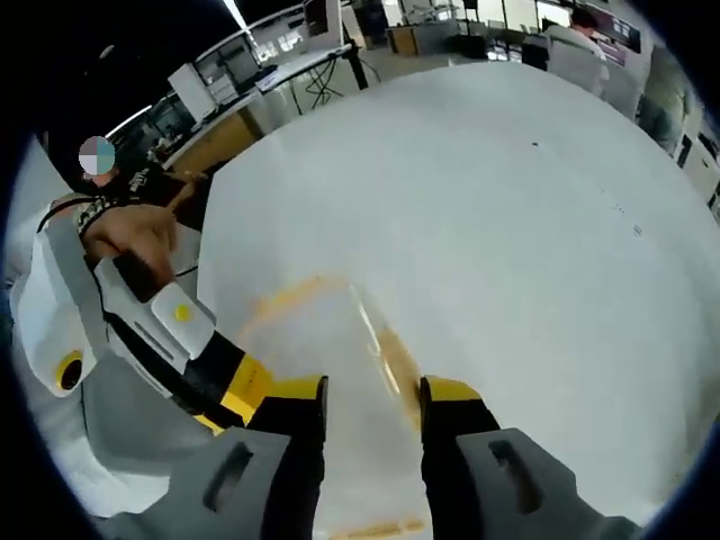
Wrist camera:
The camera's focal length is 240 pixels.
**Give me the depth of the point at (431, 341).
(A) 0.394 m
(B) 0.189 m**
B

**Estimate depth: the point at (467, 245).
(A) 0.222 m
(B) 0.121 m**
A

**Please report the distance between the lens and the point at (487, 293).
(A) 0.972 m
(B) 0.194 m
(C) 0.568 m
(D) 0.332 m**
B

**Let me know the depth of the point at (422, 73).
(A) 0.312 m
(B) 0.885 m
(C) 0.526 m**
C

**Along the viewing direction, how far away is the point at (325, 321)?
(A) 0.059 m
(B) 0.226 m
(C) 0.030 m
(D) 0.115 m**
B

